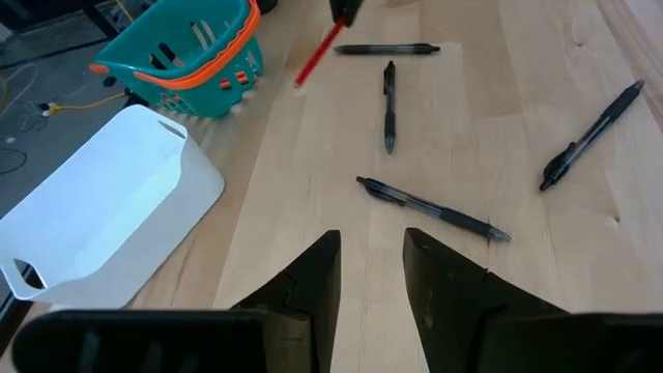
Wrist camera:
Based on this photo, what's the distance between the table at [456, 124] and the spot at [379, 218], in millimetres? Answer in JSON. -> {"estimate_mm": 125}
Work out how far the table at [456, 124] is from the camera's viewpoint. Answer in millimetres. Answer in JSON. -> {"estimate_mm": 333}
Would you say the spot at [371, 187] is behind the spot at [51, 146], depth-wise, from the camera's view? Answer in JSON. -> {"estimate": false}
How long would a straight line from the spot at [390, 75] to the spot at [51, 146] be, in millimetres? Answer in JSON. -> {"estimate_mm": 3027}
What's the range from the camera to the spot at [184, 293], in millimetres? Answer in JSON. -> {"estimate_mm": 322}
